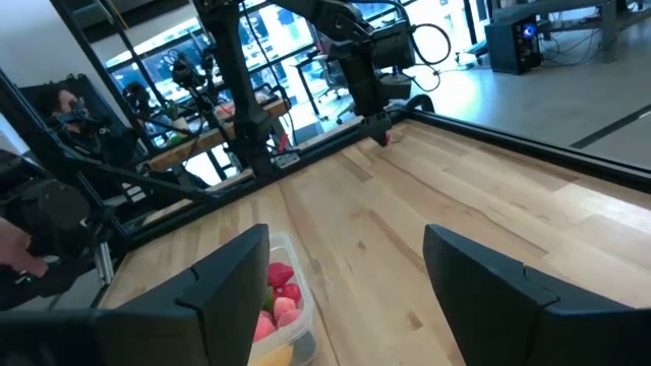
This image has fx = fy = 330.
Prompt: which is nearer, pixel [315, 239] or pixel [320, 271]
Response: pixel [320, 271]

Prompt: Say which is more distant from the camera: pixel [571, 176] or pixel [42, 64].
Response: pixel [42, 64]

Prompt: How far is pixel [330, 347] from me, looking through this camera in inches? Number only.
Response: 12.9

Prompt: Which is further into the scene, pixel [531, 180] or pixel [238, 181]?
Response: pixel [238, 181]

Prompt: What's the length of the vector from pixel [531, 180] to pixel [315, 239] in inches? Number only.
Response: 12.1

